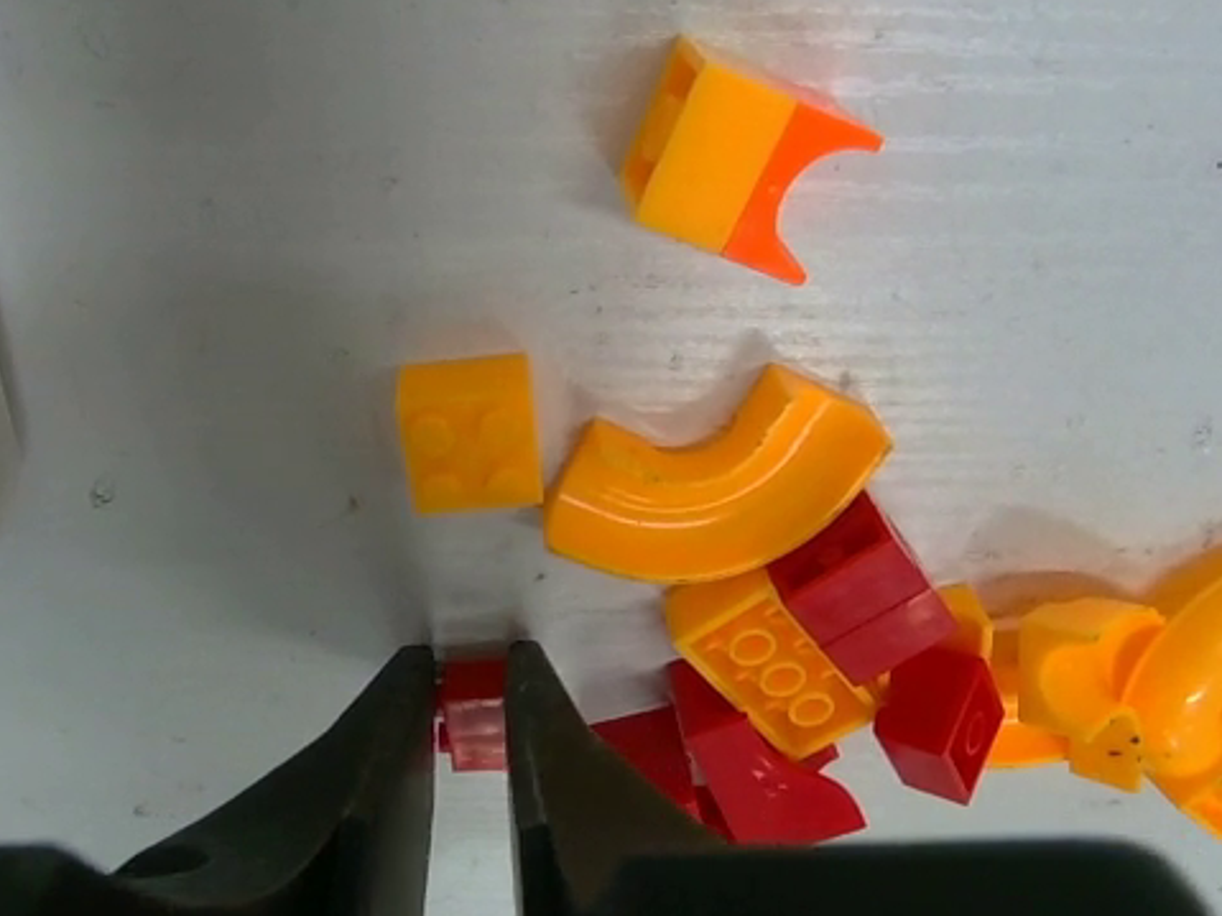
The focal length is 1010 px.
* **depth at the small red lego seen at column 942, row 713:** 14 centimetres.
